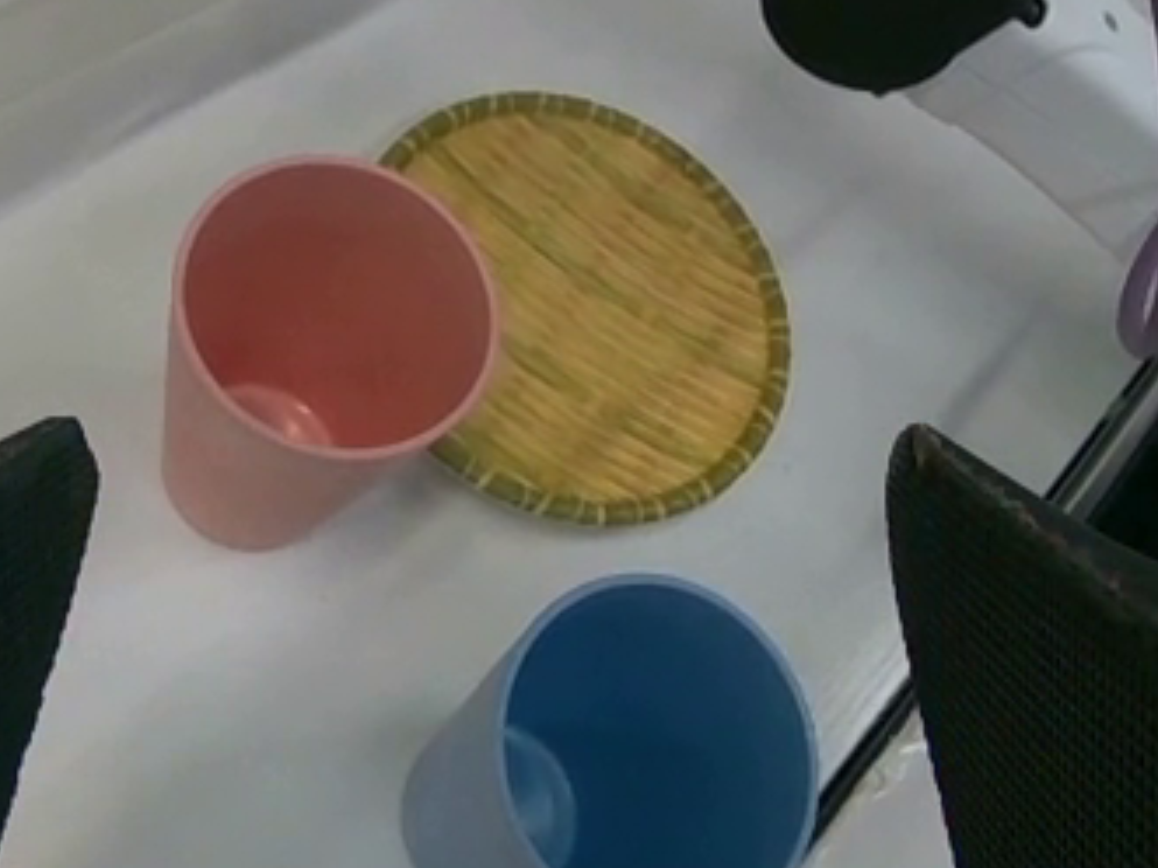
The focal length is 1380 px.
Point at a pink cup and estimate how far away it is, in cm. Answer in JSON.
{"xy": [337, 295], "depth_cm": 41.4}
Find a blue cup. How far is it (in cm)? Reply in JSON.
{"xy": [624, 785], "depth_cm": 41.6}
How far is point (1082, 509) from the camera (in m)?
0.57
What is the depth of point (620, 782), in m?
0.42
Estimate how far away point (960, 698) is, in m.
0.12
